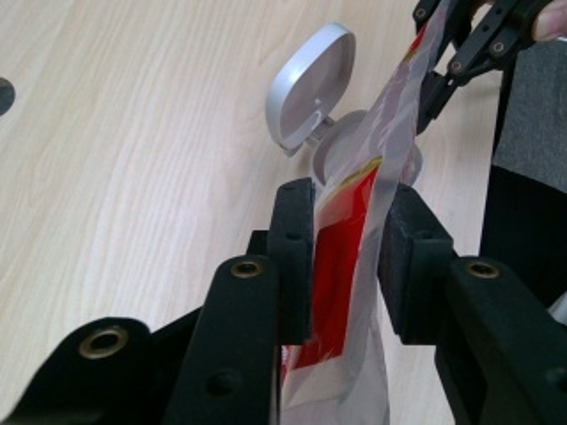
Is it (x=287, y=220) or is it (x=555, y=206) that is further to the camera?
(x=555, y=206)

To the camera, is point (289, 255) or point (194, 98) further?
point (194, 98)

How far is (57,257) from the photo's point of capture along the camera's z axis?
37.3 centimetres

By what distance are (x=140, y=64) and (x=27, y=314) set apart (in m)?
0.265

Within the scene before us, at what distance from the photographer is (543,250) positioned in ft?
1.377

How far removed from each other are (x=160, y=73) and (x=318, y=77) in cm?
24.8

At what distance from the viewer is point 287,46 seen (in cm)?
41.8

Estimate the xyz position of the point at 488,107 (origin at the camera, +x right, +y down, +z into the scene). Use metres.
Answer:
(0.218, -0.112, 0.390)

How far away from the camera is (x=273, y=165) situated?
0.385 metres

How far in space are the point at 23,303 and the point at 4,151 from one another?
153 mm

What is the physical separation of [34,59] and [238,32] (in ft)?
0.704

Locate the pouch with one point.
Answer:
(339, 266)

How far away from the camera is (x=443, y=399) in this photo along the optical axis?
32.3cm

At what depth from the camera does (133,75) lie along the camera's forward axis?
16.42 inches

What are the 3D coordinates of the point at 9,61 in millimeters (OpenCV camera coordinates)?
(-285, -159, 428)

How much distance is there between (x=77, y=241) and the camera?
14.81 inches

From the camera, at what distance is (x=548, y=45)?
3.613 ft

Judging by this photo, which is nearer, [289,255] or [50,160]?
[289,255]
